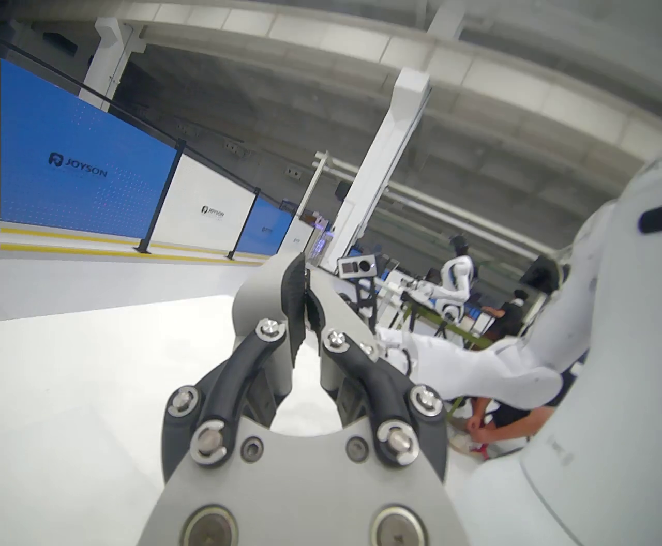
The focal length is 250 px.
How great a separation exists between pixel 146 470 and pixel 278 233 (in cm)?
460.3

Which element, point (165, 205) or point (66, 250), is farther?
point (165, 205)

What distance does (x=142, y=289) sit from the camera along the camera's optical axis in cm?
179.8

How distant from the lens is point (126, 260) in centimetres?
205.1

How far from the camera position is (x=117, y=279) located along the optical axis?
5.692 ft

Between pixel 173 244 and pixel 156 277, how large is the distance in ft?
2.629

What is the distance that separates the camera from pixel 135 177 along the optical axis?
6.688ft

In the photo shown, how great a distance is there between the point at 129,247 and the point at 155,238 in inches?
10.04

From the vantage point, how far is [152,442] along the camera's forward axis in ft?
0.983

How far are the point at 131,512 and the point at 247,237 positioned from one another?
153.00 inches

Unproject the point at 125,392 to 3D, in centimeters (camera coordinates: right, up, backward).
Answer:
(-27.3, -17.0, -34.5)

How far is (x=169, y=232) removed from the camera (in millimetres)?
2624

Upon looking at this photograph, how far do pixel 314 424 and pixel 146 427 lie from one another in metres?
0.288

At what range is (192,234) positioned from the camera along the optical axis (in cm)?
292.1

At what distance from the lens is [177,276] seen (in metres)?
2.284

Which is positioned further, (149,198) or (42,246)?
(149,198)

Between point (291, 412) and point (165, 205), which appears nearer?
point (291, 412)

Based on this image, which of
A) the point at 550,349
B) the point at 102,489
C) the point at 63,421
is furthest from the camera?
the point at 550,349

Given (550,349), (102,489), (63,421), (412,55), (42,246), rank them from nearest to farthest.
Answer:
(102,489) → (63,421) → (550,349) → (42,246) → (412,55)

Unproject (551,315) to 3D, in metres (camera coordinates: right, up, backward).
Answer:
(0.405, -0.067, -0.399)

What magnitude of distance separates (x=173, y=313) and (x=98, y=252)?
1.963m

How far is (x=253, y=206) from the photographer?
366.7 cm

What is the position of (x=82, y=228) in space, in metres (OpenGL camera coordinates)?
(-1.823, 0.375, -1.858)
